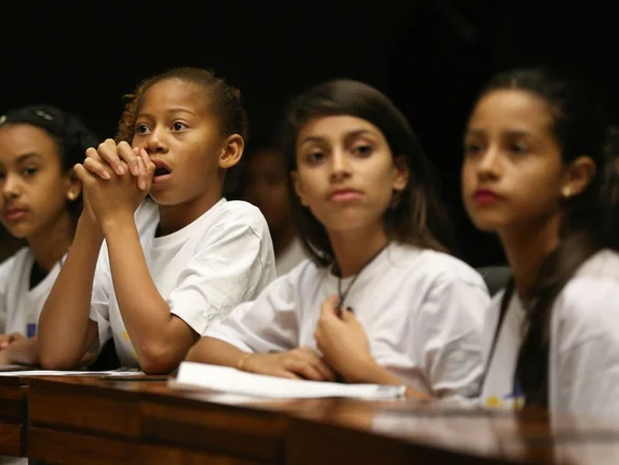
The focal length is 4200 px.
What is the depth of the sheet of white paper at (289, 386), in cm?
517.4
